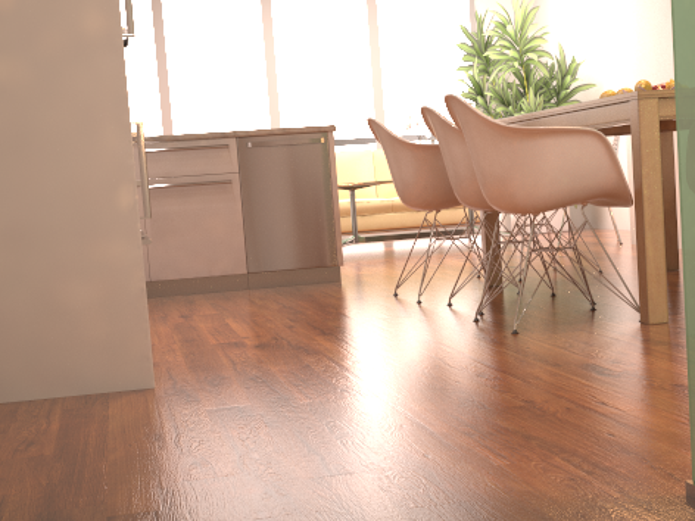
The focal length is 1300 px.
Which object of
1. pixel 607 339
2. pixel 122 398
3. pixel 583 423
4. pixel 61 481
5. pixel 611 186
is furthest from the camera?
pixel 611 186

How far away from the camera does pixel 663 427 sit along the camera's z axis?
275 centimetres

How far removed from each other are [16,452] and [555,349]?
1.77 metres

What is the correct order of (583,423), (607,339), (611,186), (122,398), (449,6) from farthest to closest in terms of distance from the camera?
(449,6)
(611,186)
(607,339)
(122,398)
(583,423)

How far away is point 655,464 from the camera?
7.94 ft

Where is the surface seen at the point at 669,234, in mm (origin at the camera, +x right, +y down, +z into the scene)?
(1652, -131, 6628)

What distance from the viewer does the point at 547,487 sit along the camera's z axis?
2304 mm

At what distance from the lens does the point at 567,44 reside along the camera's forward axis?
12059mm

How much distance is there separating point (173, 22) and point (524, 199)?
830 centimetres

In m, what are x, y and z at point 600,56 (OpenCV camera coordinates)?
(2.19, -1.76, 11.29)

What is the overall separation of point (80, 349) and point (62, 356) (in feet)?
0.18

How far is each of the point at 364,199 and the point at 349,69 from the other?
2.22 meters

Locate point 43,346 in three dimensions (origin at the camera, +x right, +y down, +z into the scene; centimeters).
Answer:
(-89, 25, 382)

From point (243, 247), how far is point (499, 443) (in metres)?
4.81

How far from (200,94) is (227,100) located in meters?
0.25

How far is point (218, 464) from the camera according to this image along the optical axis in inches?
107

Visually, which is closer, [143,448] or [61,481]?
[61,481]

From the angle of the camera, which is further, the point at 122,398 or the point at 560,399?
the point at 122,398

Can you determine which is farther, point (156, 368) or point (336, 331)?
point (336, 331)

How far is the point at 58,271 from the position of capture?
150 inches

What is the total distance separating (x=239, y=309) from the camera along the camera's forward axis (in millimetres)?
6228

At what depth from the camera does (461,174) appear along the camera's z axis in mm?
5343

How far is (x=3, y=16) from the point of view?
3.76 meters
